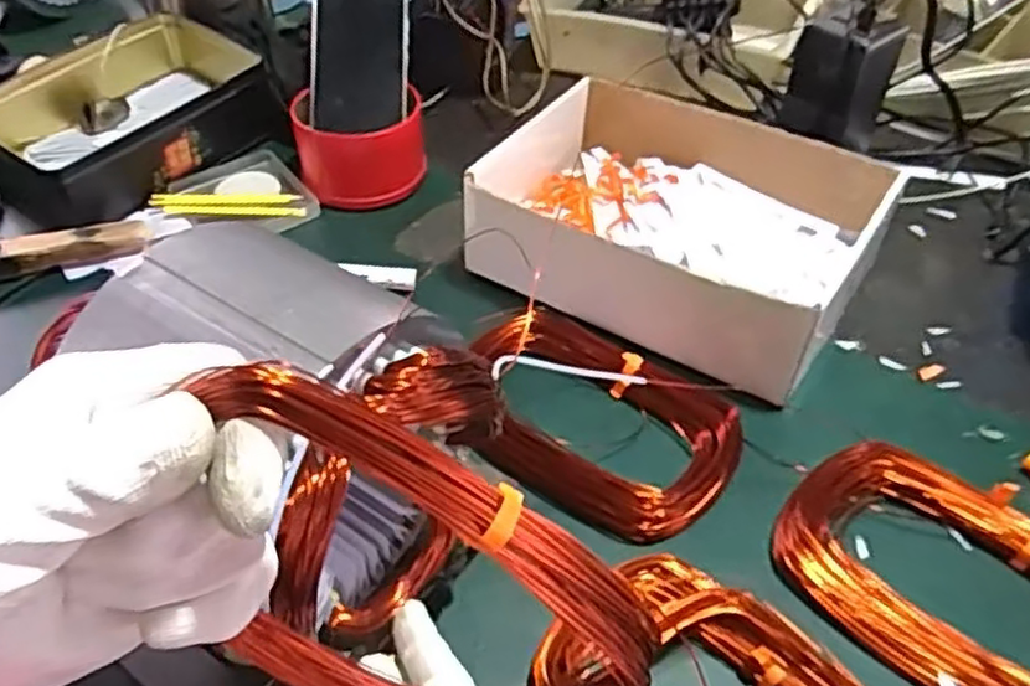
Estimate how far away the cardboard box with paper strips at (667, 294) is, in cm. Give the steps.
Opposite edges: (476, 160), (840, 319)
Actual size ~ 27.4 cm
Size in pixels = sqrt((840 - 476)**2 + (319 - 160)**2) = 397 px
Focal length ~ 860 px
Depth = focal length * actual size / size in pixels = 860 * 27.4 / 397 = 59.4 cm
